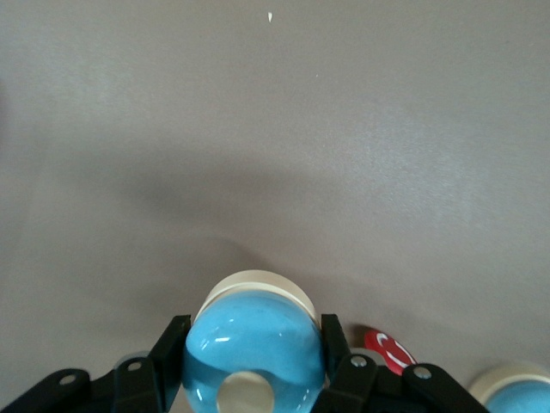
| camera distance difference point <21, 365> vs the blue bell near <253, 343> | 11 cm |
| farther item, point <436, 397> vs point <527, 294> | point <527, 294> |
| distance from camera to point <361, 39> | 20 cm |
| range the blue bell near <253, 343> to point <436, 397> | 6 cm |
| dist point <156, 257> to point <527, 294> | 24 cm |
